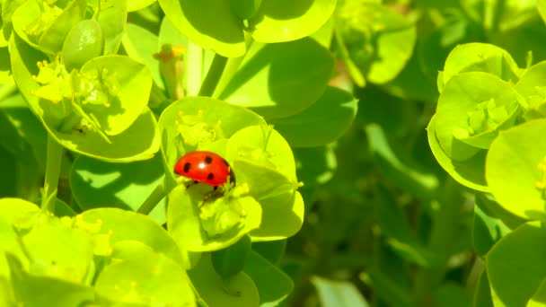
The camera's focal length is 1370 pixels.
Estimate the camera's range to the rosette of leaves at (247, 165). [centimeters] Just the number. 14.0
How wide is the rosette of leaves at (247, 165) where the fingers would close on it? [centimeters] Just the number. 1.7
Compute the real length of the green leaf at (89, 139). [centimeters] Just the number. 1.8
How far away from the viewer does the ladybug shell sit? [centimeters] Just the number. 14.0
